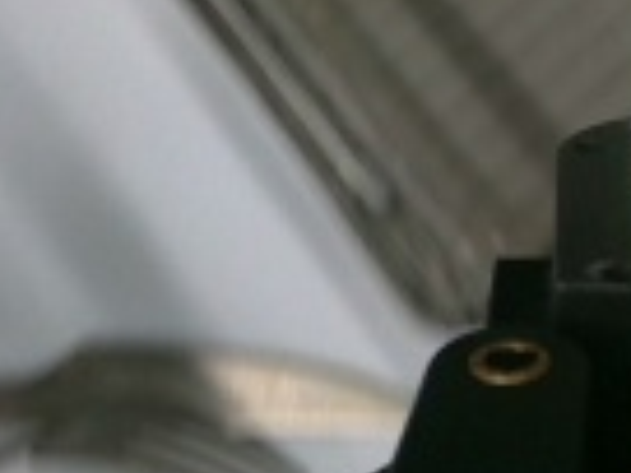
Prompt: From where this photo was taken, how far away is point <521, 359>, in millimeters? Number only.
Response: 71

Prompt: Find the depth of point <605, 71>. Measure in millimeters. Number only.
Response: 235

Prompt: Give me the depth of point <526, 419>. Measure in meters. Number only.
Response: 0.06

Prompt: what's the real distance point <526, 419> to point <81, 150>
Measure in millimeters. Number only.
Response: 246

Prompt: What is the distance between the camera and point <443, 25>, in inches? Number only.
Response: 10

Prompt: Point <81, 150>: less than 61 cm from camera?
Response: Yes

